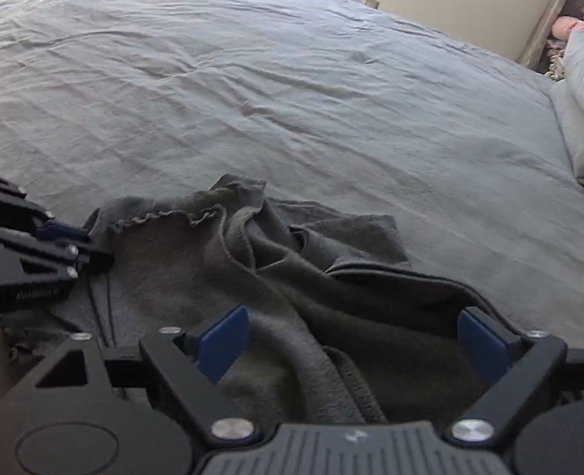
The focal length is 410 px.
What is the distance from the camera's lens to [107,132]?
396 millimetres

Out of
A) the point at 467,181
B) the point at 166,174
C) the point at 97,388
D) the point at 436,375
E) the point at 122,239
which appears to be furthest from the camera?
the point at 467,181

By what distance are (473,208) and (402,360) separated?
28.1 cm

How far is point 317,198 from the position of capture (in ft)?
1.25

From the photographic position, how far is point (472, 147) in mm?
531

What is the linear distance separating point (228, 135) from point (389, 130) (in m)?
0.22

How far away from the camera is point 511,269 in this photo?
1.136 ft

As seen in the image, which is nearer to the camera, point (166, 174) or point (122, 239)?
point (122, 239)

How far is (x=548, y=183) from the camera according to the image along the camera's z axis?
50.0 centimetres

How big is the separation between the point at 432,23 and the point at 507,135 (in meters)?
1.90

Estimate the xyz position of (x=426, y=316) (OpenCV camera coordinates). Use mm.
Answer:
(63, 38, 184)

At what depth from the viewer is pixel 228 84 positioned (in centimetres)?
53.3

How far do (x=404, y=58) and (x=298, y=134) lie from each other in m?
0.53

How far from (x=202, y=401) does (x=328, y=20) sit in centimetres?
110.6

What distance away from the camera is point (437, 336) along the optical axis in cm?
18.4

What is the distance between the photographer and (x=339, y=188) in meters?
0.40

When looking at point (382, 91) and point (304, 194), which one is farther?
point (382, 91)

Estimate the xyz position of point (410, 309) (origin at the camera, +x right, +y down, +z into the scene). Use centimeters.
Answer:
(5.5, 3.4, 18.6)

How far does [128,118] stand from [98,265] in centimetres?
25.9

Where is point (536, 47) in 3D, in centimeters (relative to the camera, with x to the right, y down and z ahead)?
(126.2, -100.5, 171.1)

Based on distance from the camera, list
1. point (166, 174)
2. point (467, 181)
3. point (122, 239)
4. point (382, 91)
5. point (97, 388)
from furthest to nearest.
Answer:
point (382, 91) → point (467, 181) → point (166, 174) → point (122, 239) → point (97, 388)

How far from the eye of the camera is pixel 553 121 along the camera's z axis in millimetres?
759
